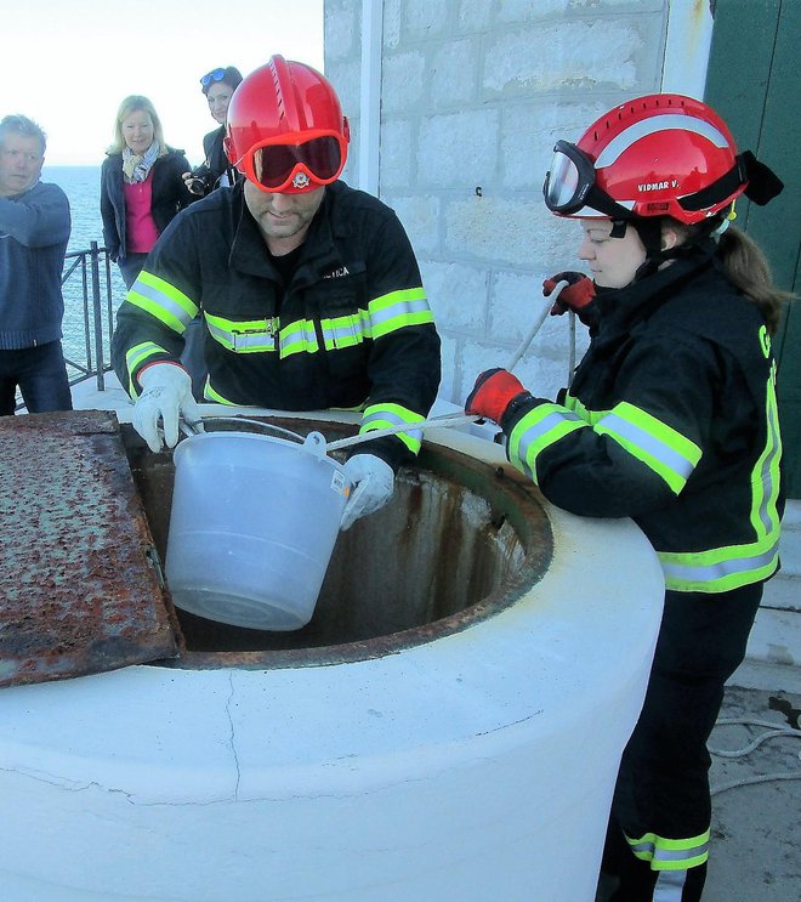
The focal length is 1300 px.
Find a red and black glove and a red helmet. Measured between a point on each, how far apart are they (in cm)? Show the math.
Red and black glove: pixel (493, 393), depth ~ 204.9 cm
Red helmet: pixel (652, 164), depth ~ 196.6 cm
Gap across the image ~ 41.6 cm
Depth gap = 204.9 - 196.6 = 8.3 cm
Straight-line distance = sqrt(gap across the image**2 + depth gap**2) = sqrt(41.6**2 + 8.3**2) = 42.4 cm
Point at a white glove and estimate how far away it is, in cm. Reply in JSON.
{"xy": [164, 404], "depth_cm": 204.7}
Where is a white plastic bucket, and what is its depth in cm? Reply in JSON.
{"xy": [254, 528], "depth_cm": 188.2}
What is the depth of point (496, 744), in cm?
147.3
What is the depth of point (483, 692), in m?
1.53
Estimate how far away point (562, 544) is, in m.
1.89
